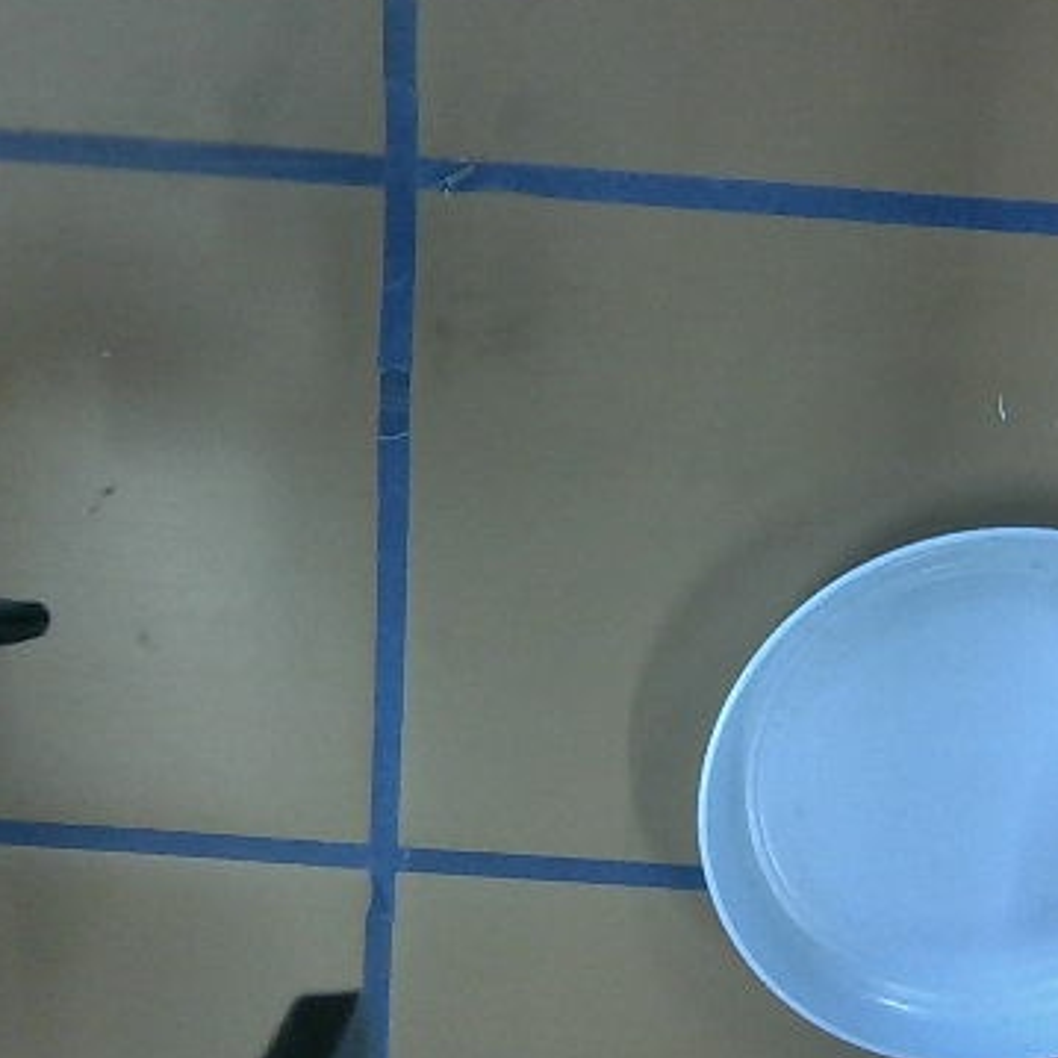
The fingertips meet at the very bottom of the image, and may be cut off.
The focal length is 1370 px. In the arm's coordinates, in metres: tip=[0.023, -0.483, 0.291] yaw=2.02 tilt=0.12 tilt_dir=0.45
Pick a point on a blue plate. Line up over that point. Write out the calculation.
Blue plate: pixel (997, 794)
Spot straight below the gripper: (714, 486)
Error right in the image ≈ 0.096 m
Error up in the image ≈ -0.113 m
Image right, in the arm's axes = (cos(yaw), sin(yaw)) = (cos(2.02), sin(2.02)) = (-0.434, 0.901)
Image up, in the arm's axes = (-sin(yaw), cos(yaw)) = (-0.901, -0.434)
Move = error right × image right + error up × image up = 0.096 × (-0.434, 0.901) + (-0.113) × (-0.901, -0.434) = (0.060, 0.136) m
New position = tip + move = (0.023, -0.483) + (0.060, 0.136) = (0.083, -0.347) m
Distance to move = √(0.060² + 0.136²) = 0.149 m
Lined up before moving (within 0.02 m)? 0.149 ≥ 0.02, so no
